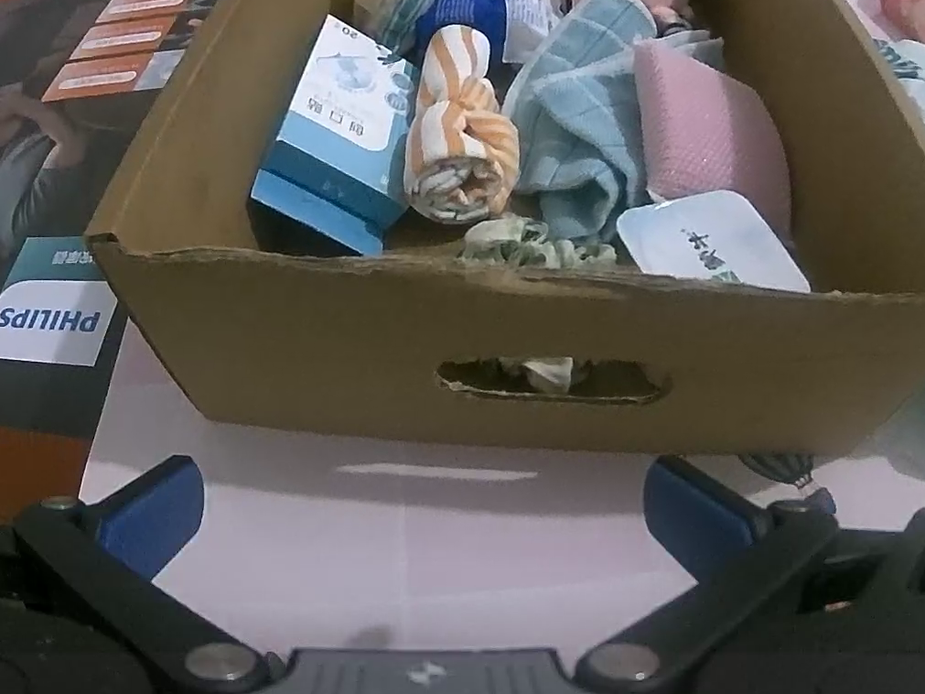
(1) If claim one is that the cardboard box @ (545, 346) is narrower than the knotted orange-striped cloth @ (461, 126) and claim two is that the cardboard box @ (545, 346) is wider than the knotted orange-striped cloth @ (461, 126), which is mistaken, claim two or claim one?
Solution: claim one
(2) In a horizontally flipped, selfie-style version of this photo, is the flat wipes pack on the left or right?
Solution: left
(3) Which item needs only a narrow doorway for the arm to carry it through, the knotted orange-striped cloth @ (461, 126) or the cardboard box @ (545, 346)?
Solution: the knotted orange-striped cloth
